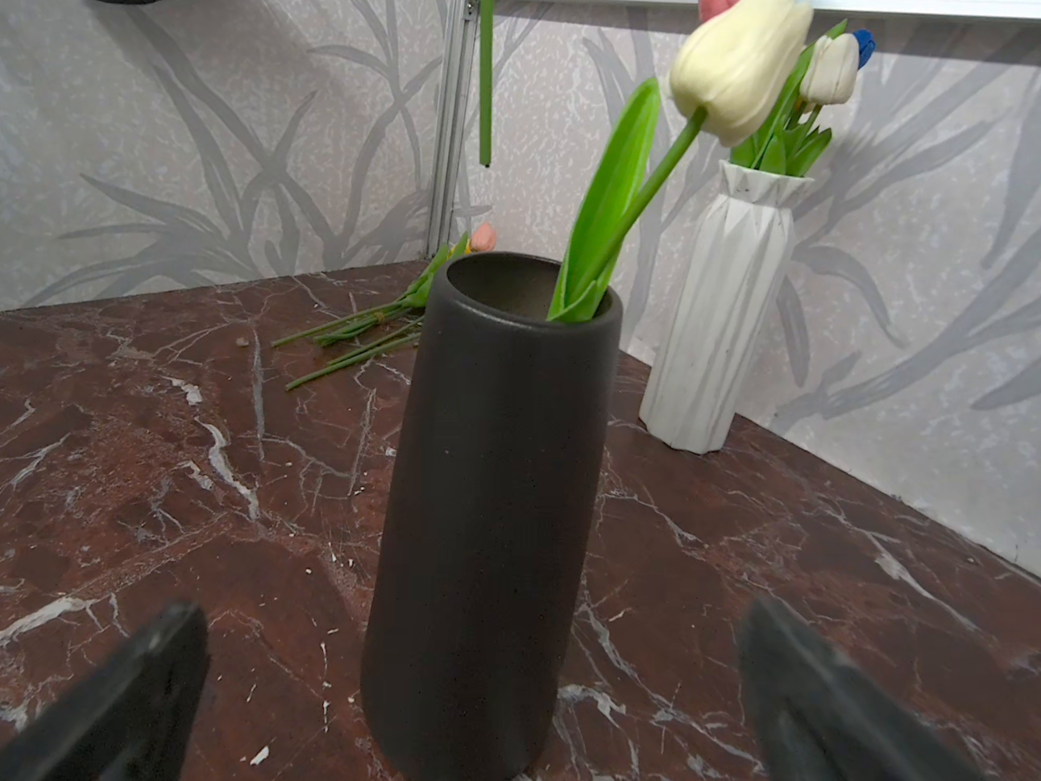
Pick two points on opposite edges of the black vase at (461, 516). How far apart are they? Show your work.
Physical size ≈ 7.9 cm
Opposite edges: (388, 503), (585, 540)
Size in the image = √((585 - 388)² + (540 - 503)²) = 200 px
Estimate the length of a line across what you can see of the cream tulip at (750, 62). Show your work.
Physical size ≈ 2.9 cm
Opposite edges: (700, 26), (782, 85)
Size in the image = √((782 - 700)² + (85 - 26)²) = 101 px
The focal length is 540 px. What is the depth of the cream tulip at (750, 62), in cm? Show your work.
Distance from the camera = focal length × physical size / size in the image = 540 × 2.9 / 101 = 15.5 cm
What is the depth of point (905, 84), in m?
0.485
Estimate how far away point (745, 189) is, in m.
0.436
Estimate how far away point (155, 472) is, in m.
0.389
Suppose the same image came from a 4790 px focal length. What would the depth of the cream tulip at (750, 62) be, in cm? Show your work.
Distance from the camera = focal length × physical size / size in the image = 4790 × 2.9 / 101 = 137.5 cm
